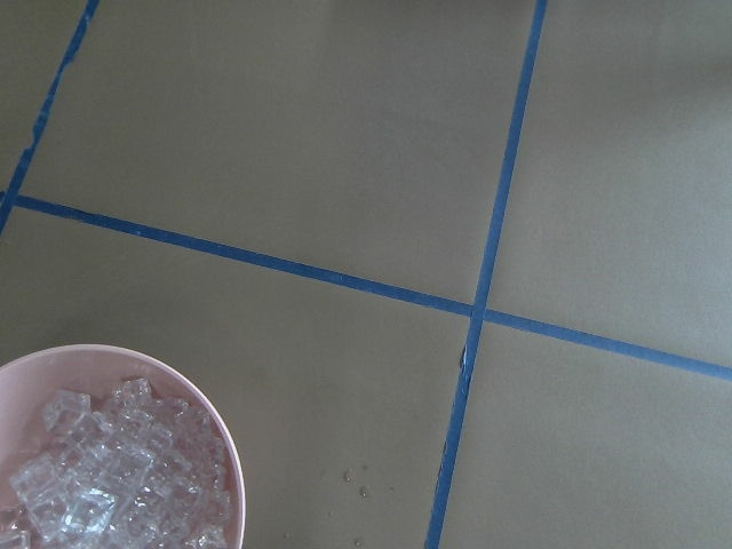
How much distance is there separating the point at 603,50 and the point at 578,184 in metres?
0.14

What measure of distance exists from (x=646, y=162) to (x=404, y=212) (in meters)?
0.22

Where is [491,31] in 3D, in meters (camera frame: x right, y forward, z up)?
(0.115, 0.493, 0.225)

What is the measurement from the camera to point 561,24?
1.634 ft

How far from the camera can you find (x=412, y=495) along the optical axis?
40.5cm

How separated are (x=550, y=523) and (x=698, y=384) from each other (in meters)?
0.17

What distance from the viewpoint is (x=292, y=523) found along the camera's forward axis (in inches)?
15.64

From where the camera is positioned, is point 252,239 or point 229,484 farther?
point 252,239

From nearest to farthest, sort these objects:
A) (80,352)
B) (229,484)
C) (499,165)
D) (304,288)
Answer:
(80,352) < (229,484) < (304,288) < (499,165)

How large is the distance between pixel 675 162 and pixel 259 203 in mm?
370

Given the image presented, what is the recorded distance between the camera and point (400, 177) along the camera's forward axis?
1.506 feet

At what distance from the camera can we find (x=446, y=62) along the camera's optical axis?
19.08 inches

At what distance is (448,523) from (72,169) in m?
0.42

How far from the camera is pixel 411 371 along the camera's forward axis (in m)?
0.42

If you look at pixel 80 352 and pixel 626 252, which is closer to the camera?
pixel 80 352

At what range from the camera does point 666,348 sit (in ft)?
1.43

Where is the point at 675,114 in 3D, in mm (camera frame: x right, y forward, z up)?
(282, 483, 145)

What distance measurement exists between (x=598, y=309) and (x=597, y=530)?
172 mm

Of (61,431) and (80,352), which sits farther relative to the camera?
(61,431)

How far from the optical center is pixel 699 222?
462 millimetres

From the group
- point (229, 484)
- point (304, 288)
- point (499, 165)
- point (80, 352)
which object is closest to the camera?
point (80, 352)

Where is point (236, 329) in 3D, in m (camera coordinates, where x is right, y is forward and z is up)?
(-0.106, 0.426, -0.046)

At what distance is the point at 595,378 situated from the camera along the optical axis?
0.43 metres
